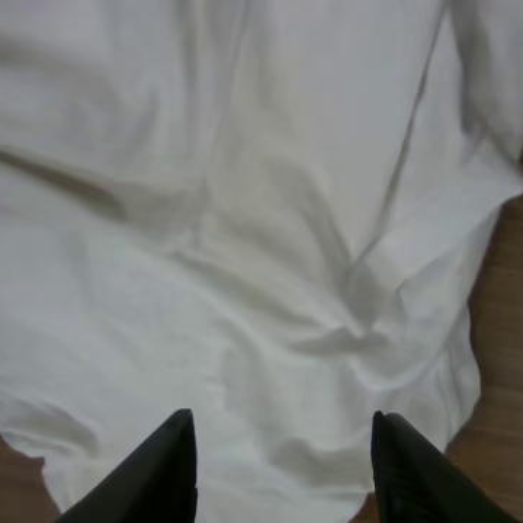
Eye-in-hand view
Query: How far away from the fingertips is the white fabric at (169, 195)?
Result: 151 mm.
